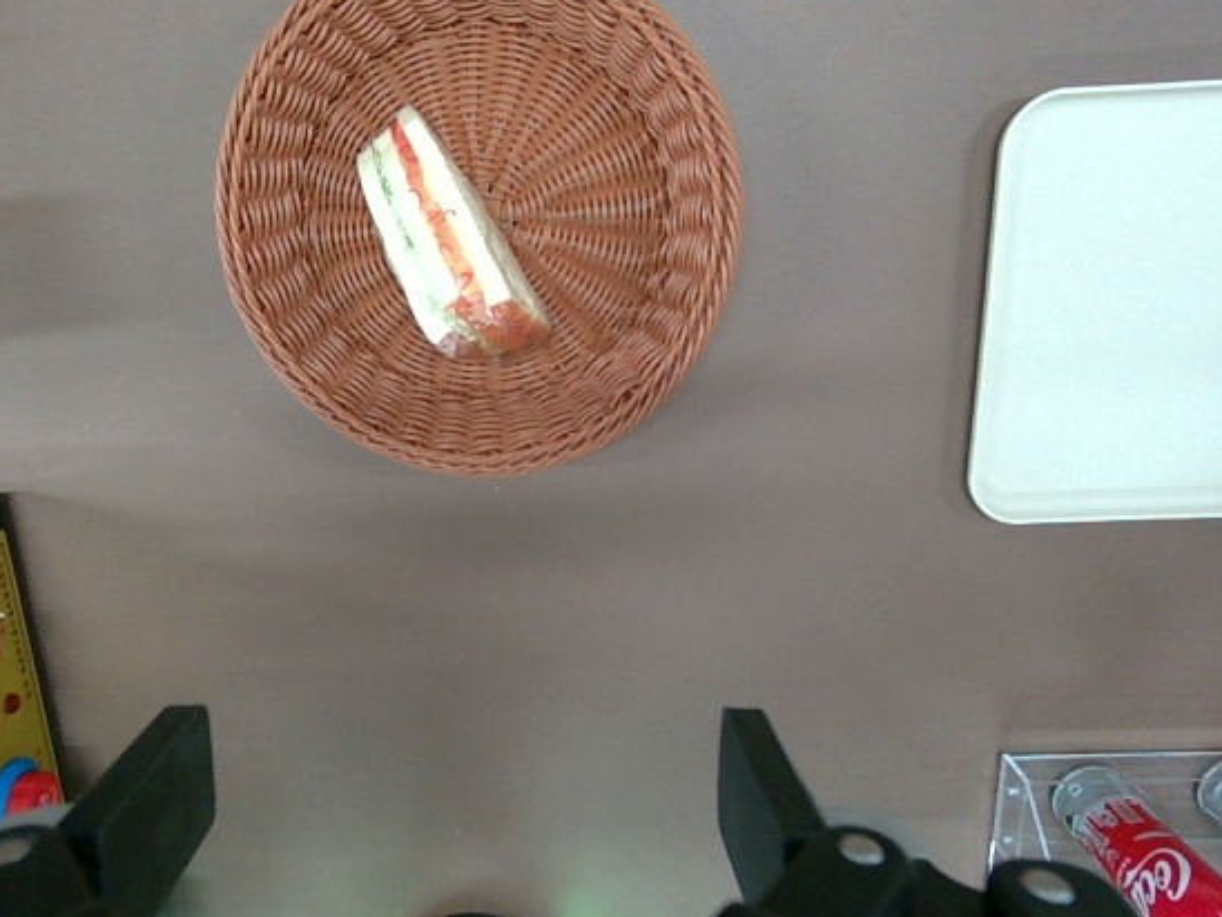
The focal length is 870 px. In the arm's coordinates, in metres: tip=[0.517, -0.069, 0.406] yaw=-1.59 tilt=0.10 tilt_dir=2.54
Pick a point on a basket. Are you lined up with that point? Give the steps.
Basket: at (567, 97)
Where the gripper would land: (547, 374)
Error right in the image ≈ 0.014 m
Error up in the image ≈ 0.162 m
Image right, in the arm's axes = (cos(yaw), sin(yaw)) = (cos(-1.59), sin(-1.59)) = (-0.019, -1.000)
Image up, in the arm's axes = (-sin(yaw), cos(yaw)) = (1.000, -0.019)
Move = error right × image right + error up × image up = 0.014 × (-0.019, -1.000) + 0.162 × (1.000, -0.019) = (0.162, -0.017) m
Target = tip + move = (0.517, -0.069) + (0.162, -0.017) = (0.679, -0.086) m
Distance to move = √(0.162² + (-0.017)²) = 0.163 m
Lined up (within 0.02 m)? 0.163 ≥ 0.02, so no
